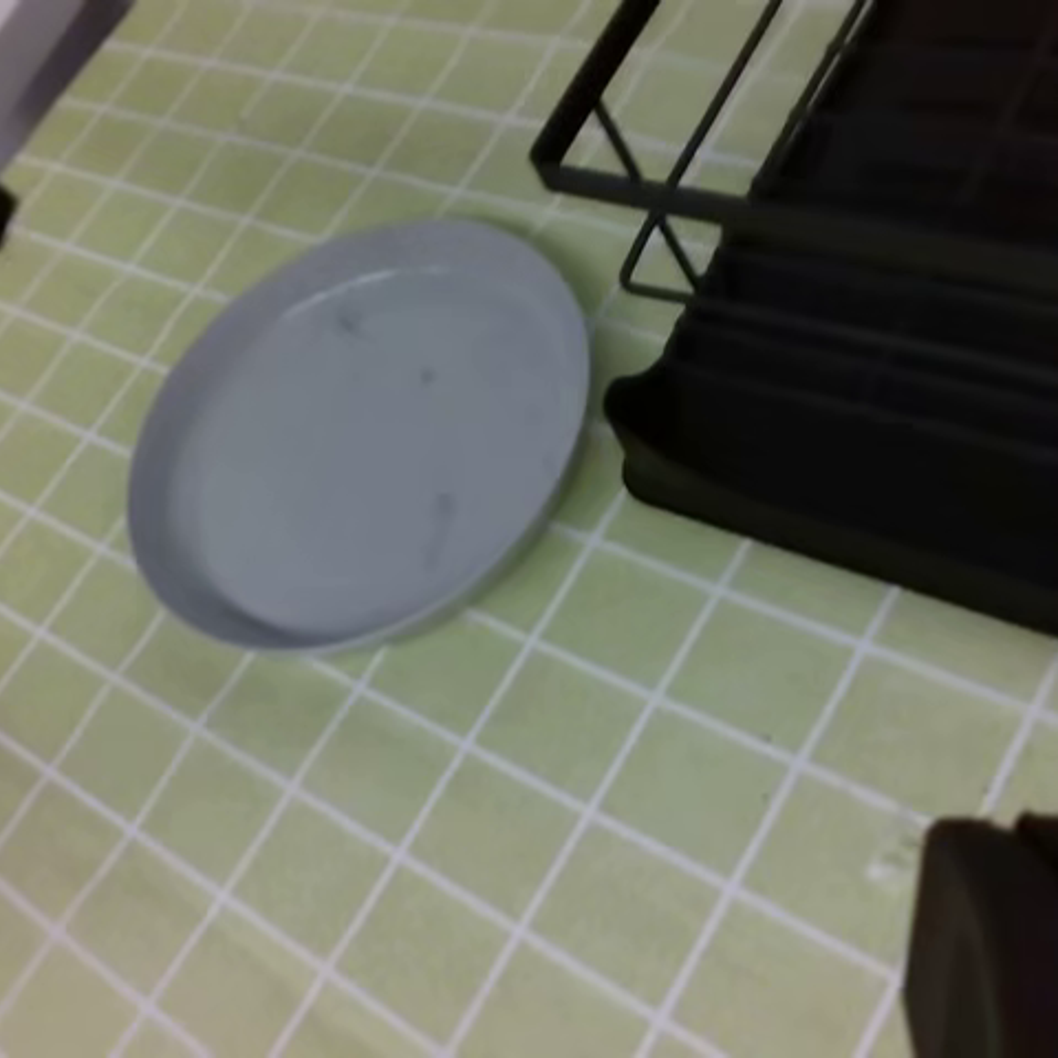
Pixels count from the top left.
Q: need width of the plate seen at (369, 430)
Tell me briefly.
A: About 18.6 centimeters.
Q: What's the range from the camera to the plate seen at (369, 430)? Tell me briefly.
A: Approximately 49.6 centimeters.
